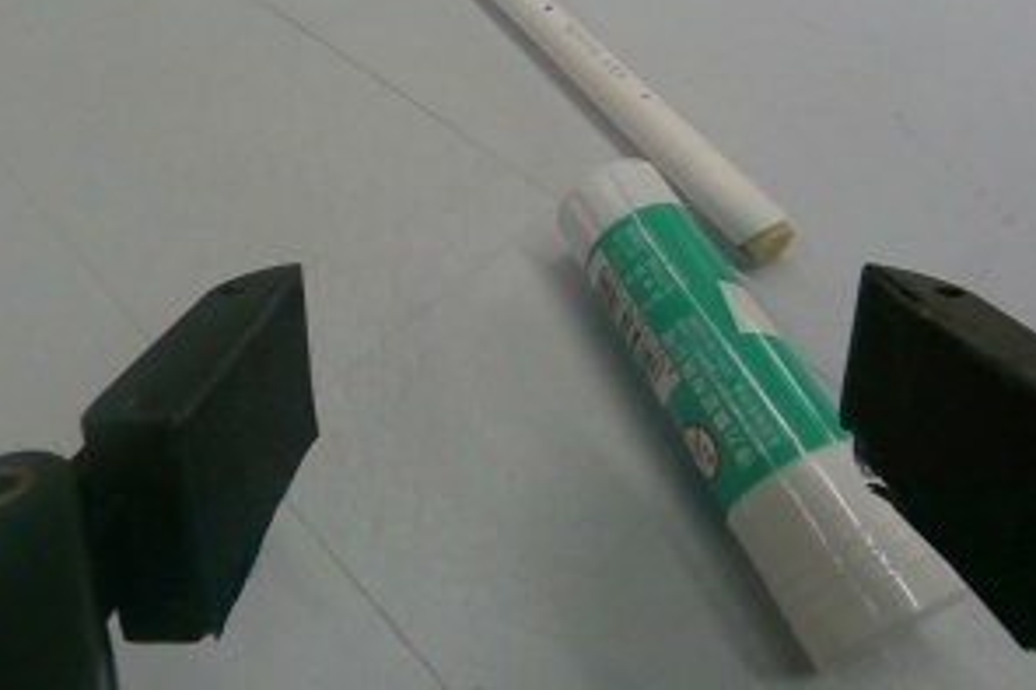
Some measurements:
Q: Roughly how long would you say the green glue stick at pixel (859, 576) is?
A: Roughly 96 millimeters.
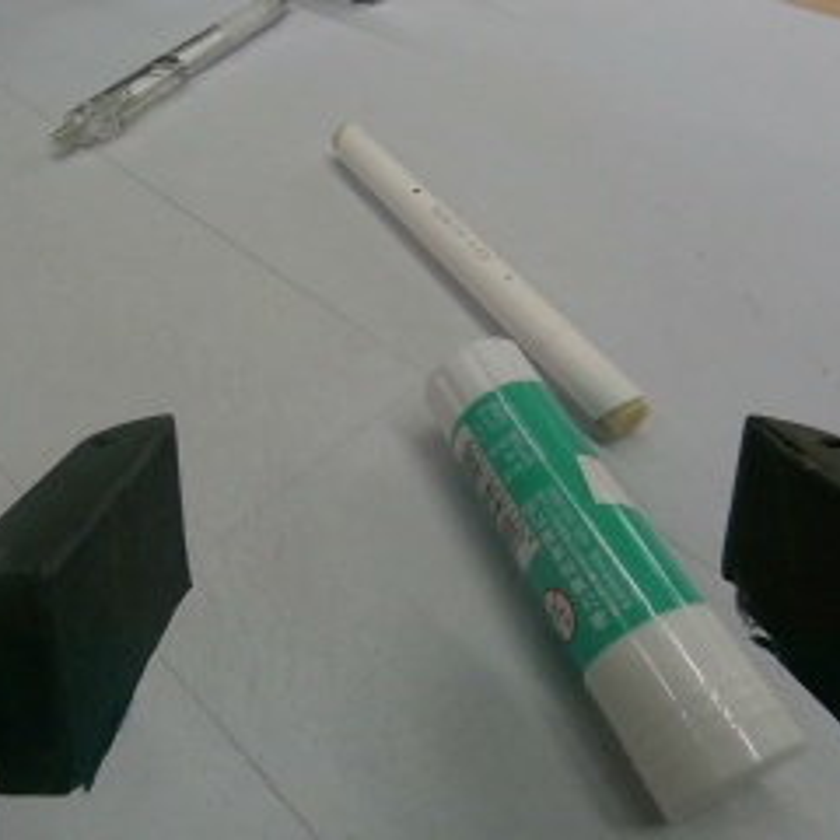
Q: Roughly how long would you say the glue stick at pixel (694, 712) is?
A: Roughly 97 millimeters.
